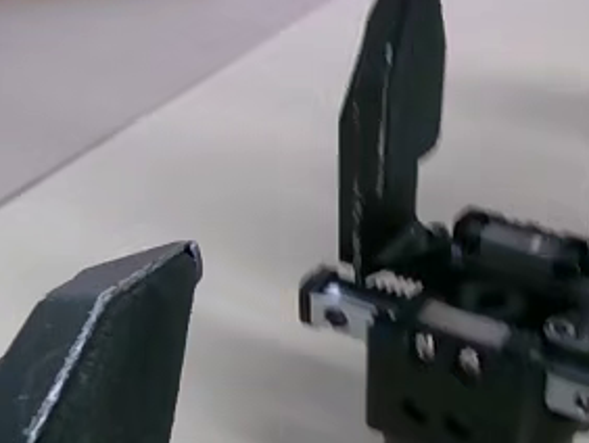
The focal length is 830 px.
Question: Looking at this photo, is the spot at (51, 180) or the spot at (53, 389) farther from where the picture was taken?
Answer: the spot at (51, 180)

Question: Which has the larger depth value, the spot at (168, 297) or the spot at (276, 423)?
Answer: the spot at (276, 423)

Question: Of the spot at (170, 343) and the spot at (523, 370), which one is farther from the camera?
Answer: the spot at (523, 370)

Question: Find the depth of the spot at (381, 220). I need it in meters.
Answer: about 0.181 m

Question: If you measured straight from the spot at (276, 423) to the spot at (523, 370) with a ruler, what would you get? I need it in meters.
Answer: about 0.100 m

